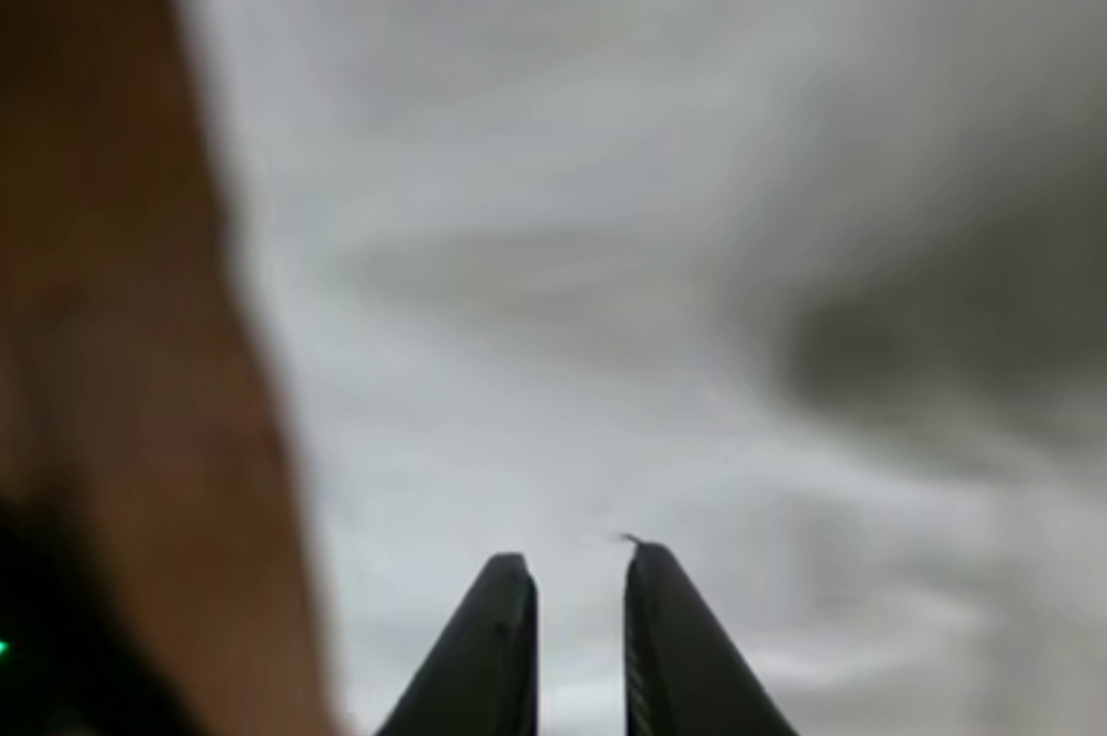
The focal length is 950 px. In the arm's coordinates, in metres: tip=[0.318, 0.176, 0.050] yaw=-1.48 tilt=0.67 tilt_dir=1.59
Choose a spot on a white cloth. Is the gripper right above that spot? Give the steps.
White cloth: at (965, 194)
Spot straight below the gripper: (832, 394)
Gap right in the image ≈ 0.014 m
Gap up in the image ≈ 0.033 m
Image right, in the arm's axes = (cos(yaw), sin(yaw)) = (cos(-1.48), sin(-1.48)) = (0.091, -0.996)
Image up, in the arm's axes = (-sin(yaw), cos(yaw)) = (0.996, 0.091)
Move = gap right × image right + gap up × image up = 0.014 × (0.091, -0.996) + 0.033 × (0.996, 0.091) = (0.034, -0.011) m
Target = tip + move = (0.318, 0.176) + (0.034, -0.011) = (0.352, 0.165) m
Length of the move = √(0.034² + (-0.011)²) = 0.036 m
Lined up (within 0.02 m)? 0.036 ≥ 0.02, so no
